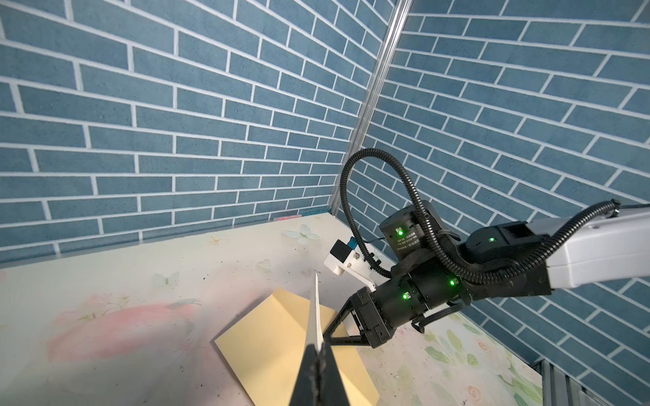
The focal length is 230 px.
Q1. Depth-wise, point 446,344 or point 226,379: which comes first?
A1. point 226,379

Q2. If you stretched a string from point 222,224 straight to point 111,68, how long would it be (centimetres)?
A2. 37.2

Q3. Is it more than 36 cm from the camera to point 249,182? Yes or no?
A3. yes

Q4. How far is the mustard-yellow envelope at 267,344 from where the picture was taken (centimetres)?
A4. 37.4

